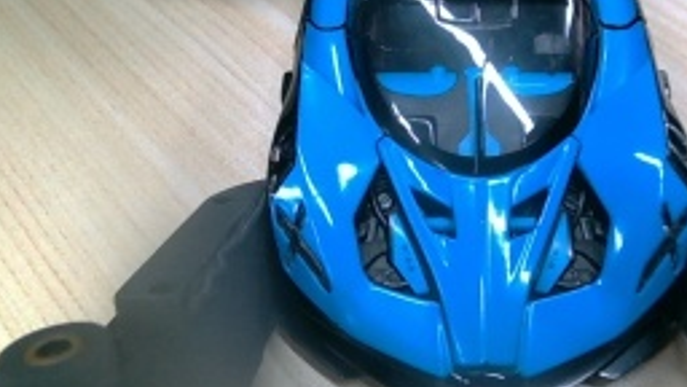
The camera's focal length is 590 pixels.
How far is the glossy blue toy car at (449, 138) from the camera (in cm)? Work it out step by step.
Actual size ≈ 6.4 cm
Edge pixels: (275, 138), (682, 138)
Apparent size = 682 − 275 = 407 px
Depth = focal length × actual size / apparent size = 590 × 6.4 / 407 = 9.3 cm
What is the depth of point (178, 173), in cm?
11.8
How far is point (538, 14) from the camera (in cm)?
10.0
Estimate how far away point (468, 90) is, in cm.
9.8
